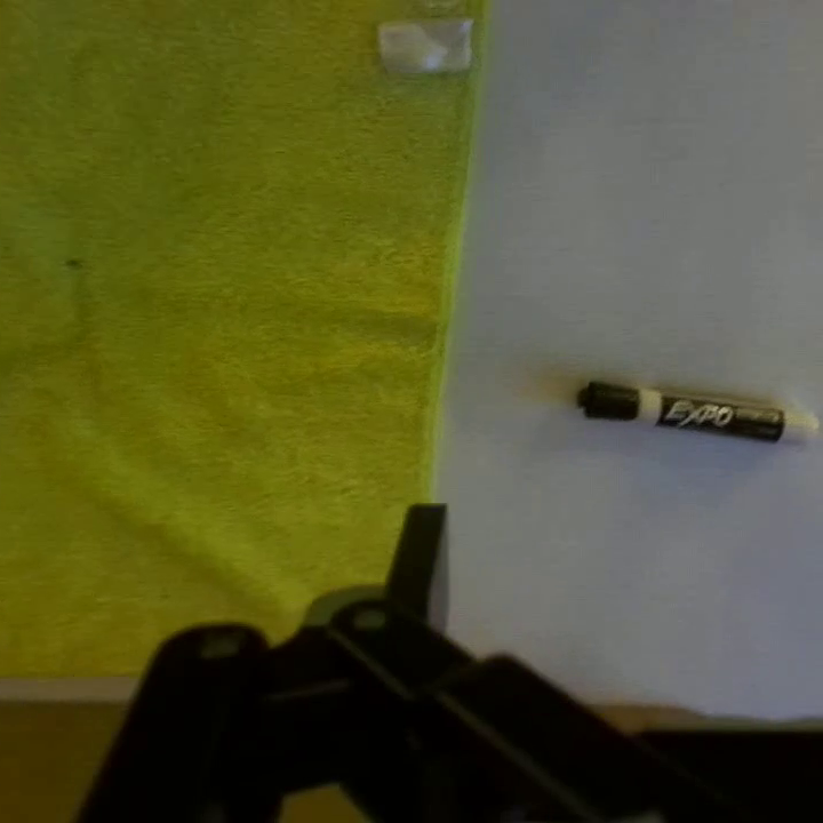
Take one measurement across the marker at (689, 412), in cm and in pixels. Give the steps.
Actual span ≈ 12.9 cm
Edges: (577, 397), (817, 429)
Span in pixels = √((817 − 577)² + (429 − 397)²) = 242 px
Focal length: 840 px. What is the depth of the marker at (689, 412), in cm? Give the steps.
Depth = focal length × actual span / span in pixels = 840 × 12.9 / 242 = 44.8 cm
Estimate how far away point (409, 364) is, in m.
0.397
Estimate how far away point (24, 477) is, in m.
0.398
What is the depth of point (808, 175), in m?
0.380
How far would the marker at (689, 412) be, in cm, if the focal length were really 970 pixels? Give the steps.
Depth = focal length × actual span / span in pixels = 970 × 12.9 / 242 = 51.7 cm
